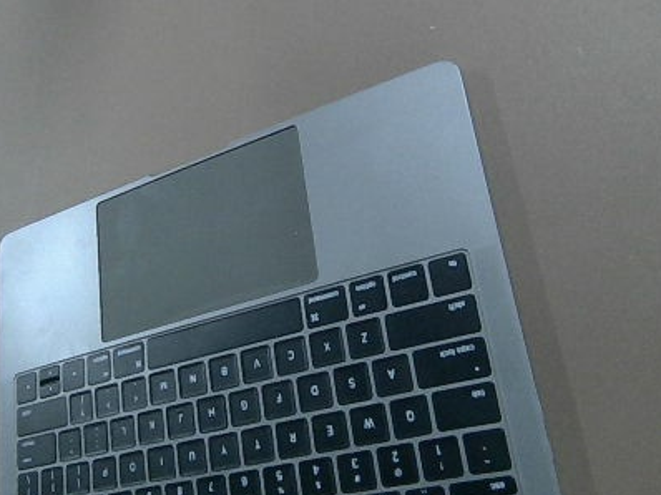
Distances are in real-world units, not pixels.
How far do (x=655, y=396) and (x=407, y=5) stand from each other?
0.215 m

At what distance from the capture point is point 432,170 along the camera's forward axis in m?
0.352

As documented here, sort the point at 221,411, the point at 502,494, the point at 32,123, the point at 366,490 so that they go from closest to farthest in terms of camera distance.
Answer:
the point at 502,494, the point at 366,490, the point at 221,411, the point at 32,123

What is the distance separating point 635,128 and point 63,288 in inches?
12.22

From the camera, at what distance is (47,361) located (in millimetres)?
431

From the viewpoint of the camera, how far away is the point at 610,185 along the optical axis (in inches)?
12.81

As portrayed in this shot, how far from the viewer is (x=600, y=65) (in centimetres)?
33.9

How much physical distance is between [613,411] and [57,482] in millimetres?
283

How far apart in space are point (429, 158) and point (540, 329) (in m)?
0.090

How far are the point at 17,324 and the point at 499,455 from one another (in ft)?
0.962

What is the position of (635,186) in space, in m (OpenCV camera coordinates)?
(0.122, -0.024, 0.321)

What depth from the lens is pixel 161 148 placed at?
1.452ft

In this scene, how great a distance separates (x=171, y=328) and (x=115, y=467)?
78 millimetres

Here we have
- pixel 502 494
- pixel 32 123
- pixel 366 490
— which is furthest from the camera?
pixel 32 123

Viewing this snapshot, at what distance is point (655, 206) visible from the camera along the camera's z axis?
1.036 feet

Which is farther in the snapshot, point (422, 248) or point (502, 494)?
point (422, 248)

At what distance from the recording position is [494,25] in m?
0.366

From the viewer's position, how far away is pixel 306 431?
0.347 meters

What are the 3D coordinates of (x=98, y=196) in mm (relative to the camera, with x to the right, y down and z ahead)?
(-137, -30, 445)

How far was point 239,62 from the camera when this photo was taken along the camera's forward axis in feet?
1.415

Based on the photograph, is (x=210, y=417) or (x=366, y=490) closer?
(x=366, y=490)

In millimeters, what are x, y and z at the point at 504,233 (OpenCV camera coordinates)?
(74, -6, 339)

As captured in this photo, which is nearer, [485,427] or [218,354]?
[485,427]
